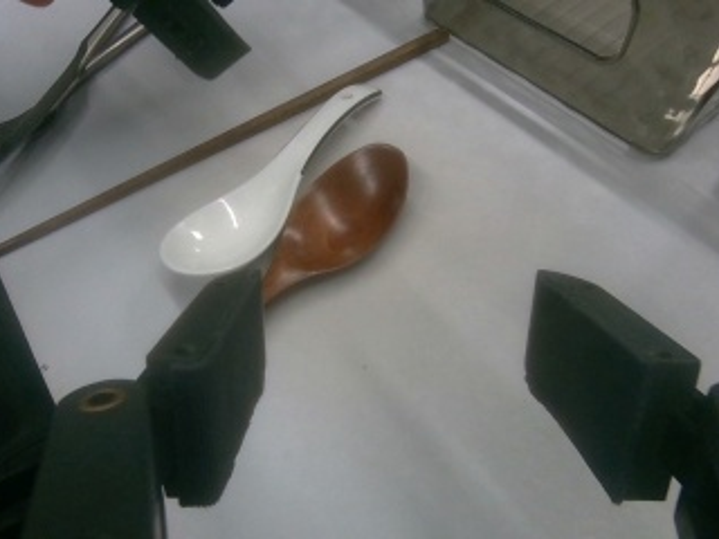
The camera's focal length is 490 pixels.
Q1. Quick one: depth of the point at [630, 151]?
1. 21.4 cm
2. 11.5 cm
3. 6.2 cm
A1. 1

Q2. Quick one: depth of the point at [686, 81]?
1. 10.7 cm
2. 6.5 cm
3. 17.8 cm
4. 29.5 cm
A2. 3

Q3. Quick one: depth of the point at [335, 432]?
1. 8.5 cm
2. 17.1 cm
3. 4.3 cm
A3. 2

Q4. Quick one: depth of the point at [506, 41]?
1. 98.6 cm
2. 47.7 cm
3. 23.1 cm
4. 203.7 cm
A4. 3

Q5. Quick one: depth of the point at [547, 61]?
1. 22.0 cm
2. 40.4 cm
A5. 1

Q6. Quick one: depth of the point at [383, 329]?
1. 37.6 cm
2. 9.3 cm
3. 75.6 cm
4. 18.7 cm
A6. 4

